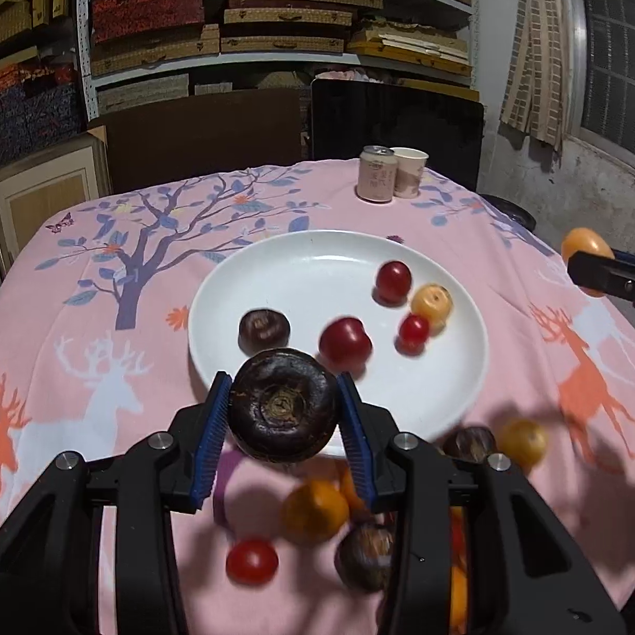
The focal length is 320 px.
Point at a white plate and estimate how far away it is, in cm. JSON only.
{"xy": [316, 277], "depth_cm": 33.8}
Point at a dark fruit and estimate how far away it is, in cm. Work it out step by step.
Location: (282, 397)
Edge pixels: (229, 400), (337, 410)
Size in the image = sqrt((337 - 229)**2 + (410 - 400)**2) = 108 px
Actual size ~ 3.8 cm
Depth = focal length * actual size / size in the image = 320 * 3.8 / 108 = 11.3 cm
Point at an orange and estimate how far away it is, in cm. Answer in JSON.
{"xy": [313, 512], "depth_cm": 14.4}
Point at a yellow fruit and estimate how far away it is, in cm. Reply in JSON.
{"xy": [521, 439], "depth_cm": 16.2}
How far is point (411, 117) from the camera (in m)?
1.222
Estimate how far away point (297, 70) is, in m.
1.172
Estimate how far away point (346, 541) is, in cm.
14.1
